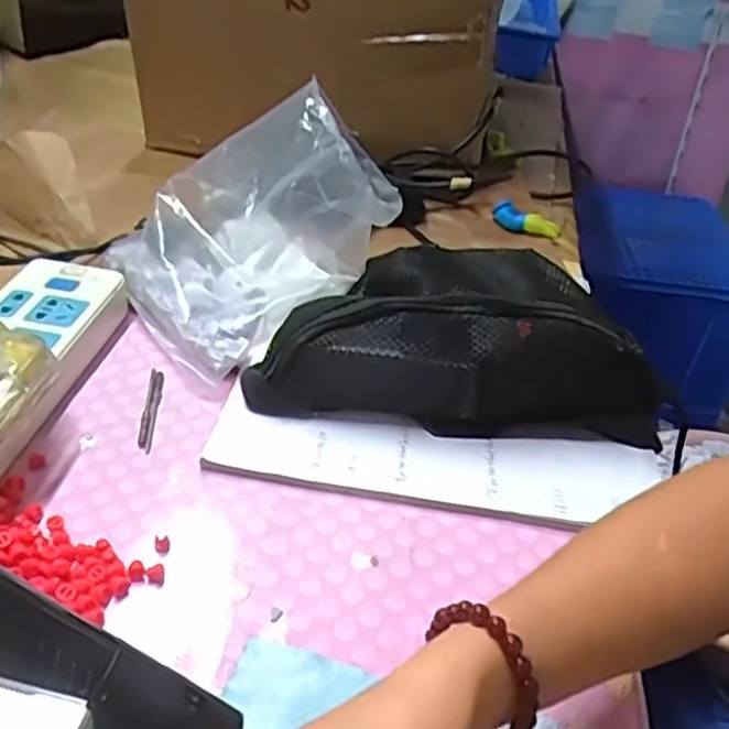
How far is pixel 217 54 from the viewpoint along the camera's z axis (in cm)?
94.4

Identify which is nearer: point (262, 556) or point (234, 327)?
point (262, 556)

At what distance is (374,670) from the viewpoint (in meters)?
0.384

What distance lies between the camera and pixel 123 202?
868 mm

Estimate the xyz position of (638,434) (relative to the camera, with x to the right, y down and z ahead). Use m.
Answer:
(0.187, 0.048, 0.530)

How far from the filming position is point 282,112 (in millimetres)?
675

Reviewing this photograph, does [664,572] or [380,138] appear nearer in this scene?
[664,572]

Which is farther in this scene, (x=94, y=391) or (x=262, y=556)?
(x=94, y=391)

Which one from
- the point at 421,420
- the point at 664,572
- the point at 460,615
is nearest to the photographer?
the point at 460,615

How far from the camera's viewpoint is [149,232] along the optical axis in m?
0.685

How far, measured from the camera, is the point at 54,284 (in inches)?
23.71

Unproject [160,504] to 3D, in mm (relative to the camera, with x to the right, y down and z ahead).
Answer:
(-122, 84, 462)

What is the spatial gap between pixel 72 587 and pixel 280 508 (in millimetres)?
125

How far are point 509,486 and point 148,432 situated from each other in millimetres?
239

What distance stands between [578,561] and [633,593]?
0.97 inches

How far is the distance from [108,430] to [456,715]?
1.112 feet

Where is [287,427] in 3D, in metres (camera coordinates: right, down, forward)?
(-0.052, 0.043, 0.531)

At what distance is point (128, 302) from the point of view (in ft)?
2.060

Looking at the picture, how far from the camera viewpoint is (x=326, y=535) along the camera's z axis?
455 mm

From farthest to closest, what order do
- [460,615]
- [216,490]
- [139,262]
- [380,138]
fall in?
[380,138] → [139,262] → [216,490] → [460,615]

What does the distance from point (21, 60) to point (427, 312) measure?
1.097 m

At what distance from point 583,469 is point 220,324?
0.292m

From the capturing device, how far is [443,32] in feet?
2.968
